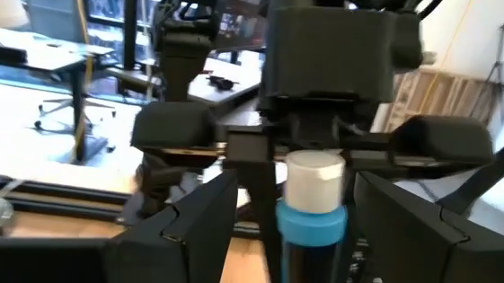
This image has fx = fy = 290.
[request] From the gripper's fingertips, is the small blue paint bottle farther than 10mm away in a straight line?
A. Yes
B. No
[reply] A.
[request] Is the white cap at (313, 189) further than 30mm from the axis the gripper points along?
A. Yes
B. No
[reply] B.
